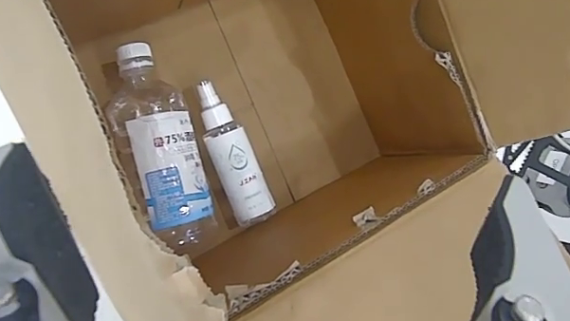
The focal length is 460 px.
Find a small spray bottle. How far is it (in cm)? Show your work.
Location: (226, 141)
Edges: (200, 82), (260, 220)
Size in pixels = sqrt((260 - 200)**2 + (220 - 82)**2) = 150 px
Physical size ~ 14.1 cm
Distance = focal length * physical size / size in pixels = 460 * 14.1 / 150 = 43.2 cm
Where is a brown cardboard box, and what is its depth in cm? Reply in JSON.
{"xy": [381, 27], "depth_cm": 41.7}
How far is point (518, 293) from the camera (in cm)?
8.8
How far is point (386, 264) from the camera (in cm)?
31.5
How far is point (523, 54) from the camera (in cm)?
33.5
